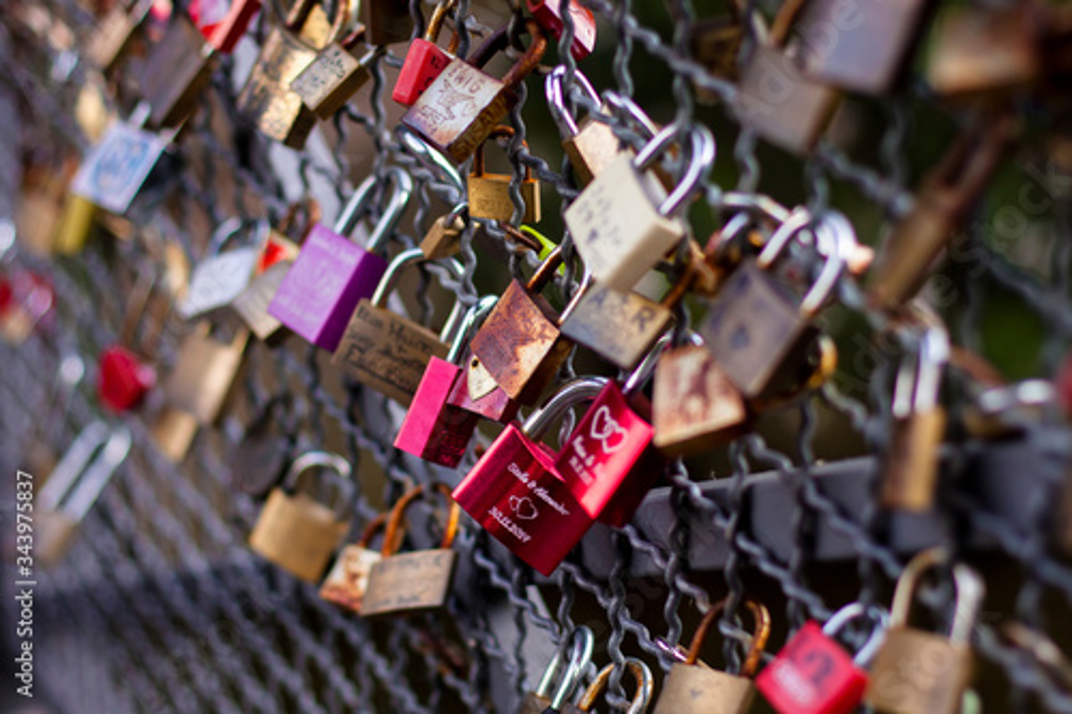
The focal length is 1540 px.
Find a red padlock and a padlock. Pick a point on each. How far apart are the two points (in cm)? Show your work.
Red padlock: at (530, 487), depth: about 53.8 cm
Padlock: at (916, 419), depth: about 43.3 cm
Offset in the image plane: about 11.2 cm
Depth offset = 53.8 - 43.3 = 10.5 cm
Total distance = sqrt(offset in the image plane^2 + depth offset^2) = sqrt(11.2^2 + 10.5^2) = 15.4 cm
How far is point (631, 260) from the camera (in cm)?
47.8
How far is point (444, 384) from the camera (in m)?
0.566
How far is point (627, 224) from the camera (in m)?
0.478
